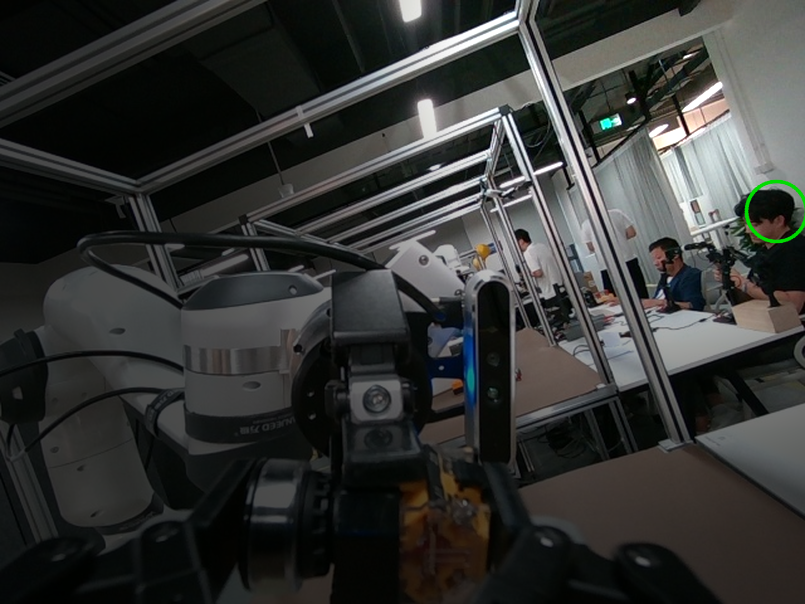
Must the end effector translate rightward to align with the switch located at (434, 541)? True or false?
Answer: true
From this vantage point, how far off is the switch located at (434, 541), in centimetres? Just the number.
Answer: 12.6
